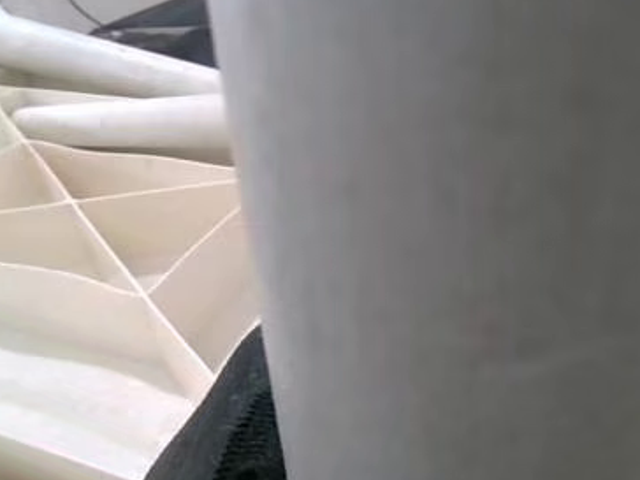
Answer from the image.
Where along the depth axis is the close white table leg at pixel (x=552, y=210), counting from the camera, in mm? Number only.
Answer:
45
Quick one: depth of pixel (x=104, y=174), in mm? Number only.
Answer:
317
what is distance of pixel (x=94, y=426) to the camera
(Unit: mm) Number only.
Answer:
205
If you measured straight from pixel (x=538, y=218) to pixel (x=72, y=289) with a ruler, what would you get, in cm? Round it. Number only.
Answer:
21
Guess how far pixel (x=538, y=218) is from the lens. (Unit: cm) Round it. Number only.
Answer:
5
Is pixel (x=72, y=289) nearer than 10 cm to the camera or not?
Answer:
No.
